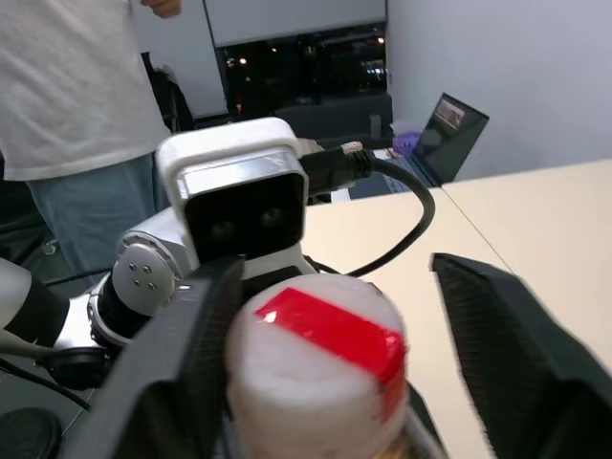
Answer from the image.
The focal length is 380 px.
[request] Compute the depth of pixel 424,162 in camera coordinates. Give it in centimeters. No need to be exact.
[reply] Somewhere near 104 centimeters.
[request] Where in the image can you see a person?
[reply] 77,96
